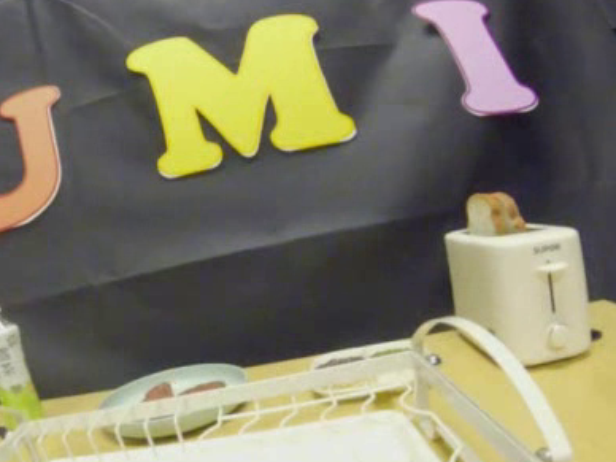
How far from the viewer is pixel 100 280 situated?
83.7 cm

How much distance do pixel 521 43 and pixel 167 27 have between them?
0.698m

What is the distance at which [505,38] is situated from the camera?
3.064 feet

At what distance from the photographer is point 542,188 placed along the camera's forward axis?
92.1cm

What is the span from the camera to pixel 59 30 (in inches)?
33.55

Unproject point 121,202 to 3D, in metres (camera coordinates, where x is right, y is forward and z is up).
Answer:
(-0.317, 0.853, 0.066)

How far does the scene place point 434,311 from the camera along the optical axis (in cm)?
88.4

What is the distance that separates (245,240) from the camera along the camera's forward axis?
2.850 ft

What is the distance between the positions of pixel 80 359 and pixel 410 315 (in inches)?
23.55

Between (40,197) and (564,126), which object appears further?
(564,126)

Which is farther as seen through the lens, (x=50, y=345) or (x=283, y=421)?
(x=50, y=345)

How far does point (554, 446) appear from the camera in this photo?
217mm

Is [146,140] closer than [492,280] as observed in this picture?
No

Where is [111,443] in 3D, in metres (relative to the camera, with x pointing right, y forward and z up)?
(-0.222, 0.508, -0.277)

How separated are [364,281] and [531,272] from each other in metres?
0.374

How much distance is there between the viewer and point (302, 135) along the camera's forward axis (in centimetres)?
89.8

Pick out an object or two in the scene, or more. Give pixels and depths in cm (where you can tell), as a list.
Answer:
- small bottle (5, 361): 52.9 cm
- white toaster (519, 291): 54.9 cm
- white wire dish rack (537, 454)

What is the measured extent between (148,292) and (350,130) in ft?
1.593
